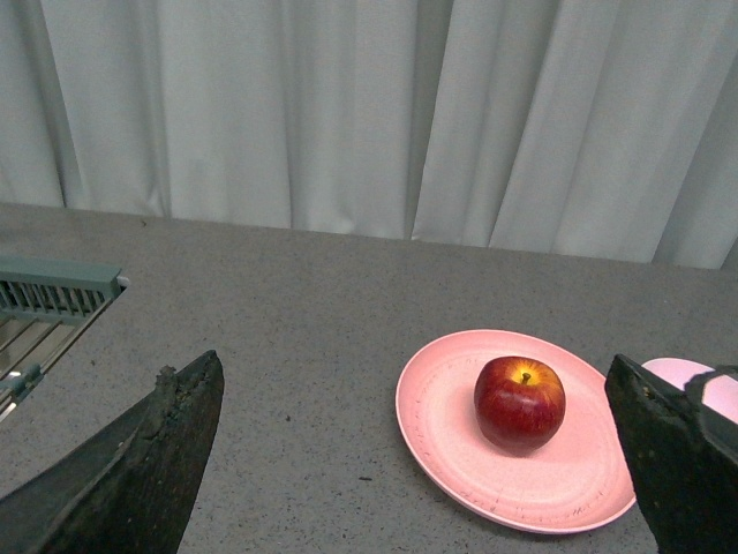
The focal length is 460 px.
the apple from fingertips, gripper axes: Right: 4.6 inches / down: 8.1 inches / forward: 8.3 inches.
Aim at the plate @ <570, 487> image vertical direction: Down.
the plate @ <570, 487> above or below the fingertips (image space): Below.
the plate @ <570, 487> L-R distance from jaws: Right: 6.5 inches.
